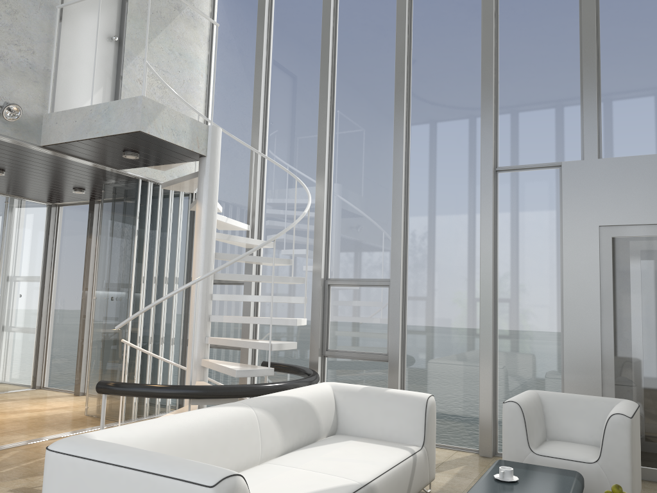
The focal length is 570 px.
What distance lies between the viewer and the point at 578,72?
5311mm

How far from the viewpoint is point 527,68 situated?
5535 mm

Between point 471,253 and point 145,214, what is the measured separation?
3.62m

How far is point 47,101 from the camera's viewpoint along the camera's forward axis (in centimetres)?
532

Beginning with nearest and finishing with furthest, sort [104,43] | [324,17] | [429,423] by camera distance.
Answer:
[429,423] < [104,43] < [324,17]

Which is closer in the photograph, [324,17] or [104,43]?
[104,43]

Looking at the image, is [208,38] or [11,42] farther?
[208,38]

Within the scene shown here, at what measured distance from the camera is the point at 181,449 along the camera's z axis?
2.82m

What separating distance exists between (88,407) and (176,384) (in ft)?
3.24

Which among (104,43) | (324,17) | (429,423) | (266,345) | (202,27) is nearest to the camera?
(429,423)

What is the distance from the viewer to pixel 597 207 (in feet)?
16.4

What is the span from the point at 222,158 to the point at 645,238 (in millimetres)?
4763

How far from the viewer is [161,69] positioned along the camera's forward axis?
6648 mm

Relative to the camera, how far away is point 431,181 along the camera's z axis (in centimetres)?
586

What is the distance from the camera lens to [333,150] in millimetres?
6436

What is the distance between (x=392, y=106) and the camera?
6.15 m

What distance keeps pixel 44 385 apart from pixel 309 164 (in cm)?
515

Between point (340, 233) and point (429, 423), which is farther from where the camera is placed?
point (340, 233)

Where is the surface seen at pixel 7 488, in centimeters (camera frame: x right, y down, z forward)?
(-220, 166, 390)

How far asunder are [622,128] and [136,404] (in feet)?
18.5

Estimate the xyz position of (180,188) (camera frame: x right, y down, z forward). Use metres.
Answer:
(-1.61, -0.63, 6.18)

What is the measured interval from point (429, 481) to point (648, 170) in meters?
3.17

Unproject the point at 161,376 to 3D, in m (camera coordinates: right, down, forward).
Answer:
(-1.94, 1.51, 6.61)
